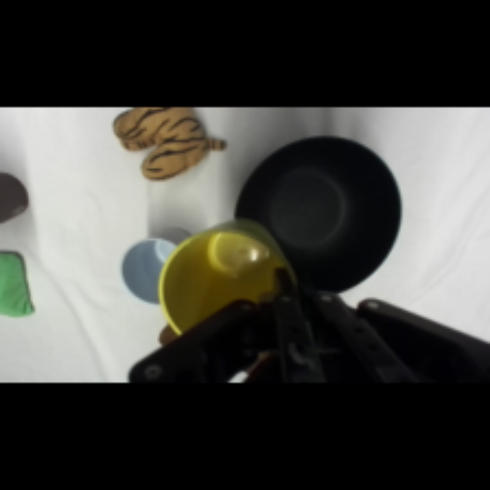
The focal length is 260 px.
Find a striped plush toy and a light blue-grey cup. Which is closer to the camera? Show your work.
Striped plush toy: at (165, 138), depth ~ 25.7 cm
Light blue-grey cup: at (149, 267), depth ~ 32.9 cm
Compare the depths: 25.7 < 32.9
Closer to the camera: striped plush toy
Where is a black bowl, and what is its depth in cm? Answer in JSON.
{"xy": [320, 211], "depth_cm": 33.5}
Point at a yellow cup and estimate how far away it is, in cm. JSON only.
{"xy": [217, 276], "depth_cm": 21.2}
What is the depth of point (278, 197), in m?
0.329
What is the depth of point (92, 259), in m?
0.365
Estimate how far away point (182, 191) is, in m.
0.334
